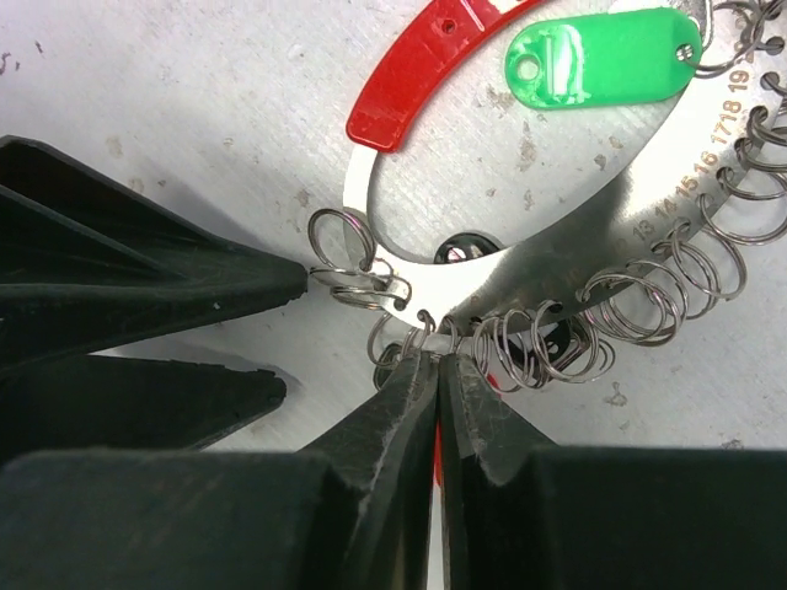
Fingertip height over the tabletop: 22 mm
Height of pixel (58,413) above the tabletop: 51 mm
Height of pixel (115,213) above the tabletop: 37 mm
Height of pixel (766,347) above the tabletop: 0 mm
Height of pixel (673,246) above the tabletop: 0 mm
